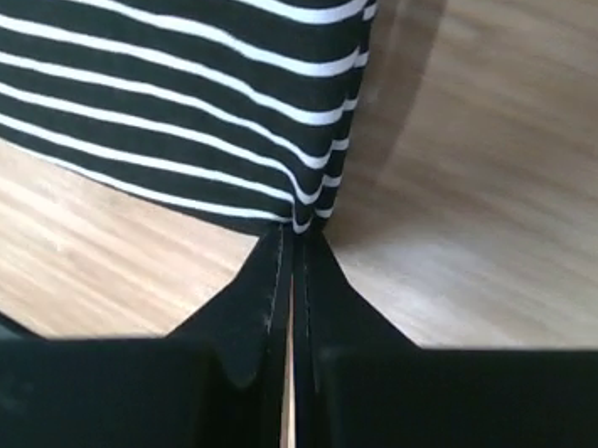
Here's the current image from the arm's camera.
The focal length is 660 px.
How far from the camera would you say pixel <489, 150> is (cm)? Around 11.9 cm.
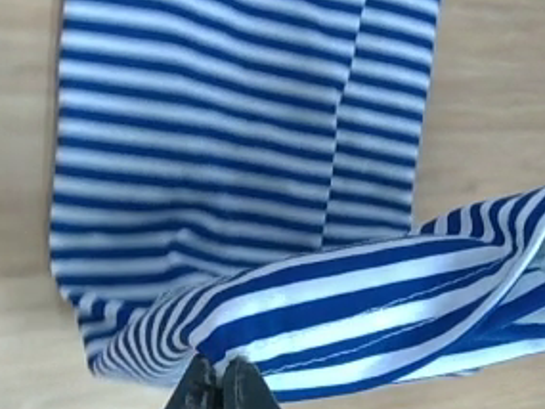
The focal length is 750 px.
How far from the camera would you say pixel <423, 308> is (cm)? Around 16.9 cm.
